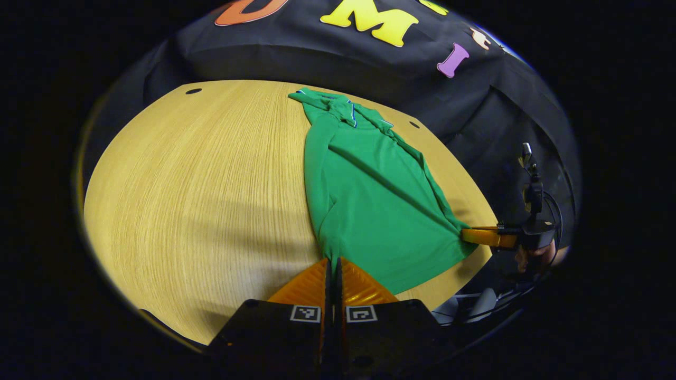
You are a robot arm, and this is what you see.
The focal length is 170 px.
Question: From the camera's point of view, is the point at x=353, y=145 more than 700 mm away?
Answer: Nope

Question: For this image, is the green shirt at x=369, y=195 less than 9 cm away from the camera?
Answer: Nope

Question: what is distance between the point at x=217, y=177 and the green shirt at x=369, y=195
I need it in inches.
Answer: 7.7 in

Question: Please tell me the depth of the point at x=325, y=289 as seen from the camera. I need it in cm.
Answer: 9.5 cm

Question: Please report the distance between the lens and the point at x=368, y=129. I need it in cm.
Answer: 35.8 cm

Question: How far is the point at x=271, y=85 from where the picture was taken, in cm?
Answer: 39.8 cm

